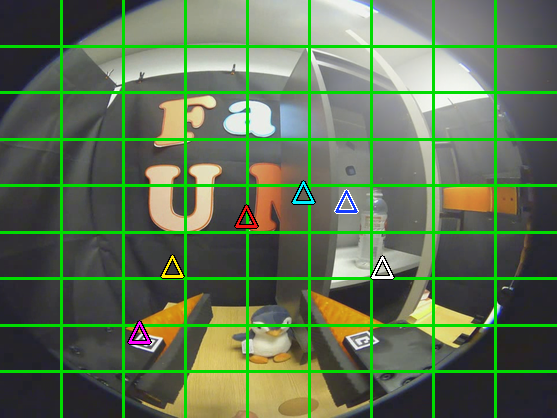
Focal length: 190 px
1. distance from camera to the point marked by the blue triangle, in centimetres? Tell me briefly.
About 60.7 centimetres.
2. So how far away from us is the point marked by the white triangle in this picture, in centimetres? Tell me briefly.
Approximately 36.1 centimetres.
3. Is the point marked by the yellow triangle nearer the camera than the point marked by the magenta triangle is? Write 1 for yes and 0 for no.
0
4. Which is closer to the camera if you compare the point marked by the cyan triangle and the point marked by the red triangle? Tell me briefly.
Going with the point marked by the cyan triangle.
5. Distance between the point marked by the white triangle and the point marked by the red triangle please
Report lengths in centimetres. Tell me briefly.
approx 48.8 centimetres
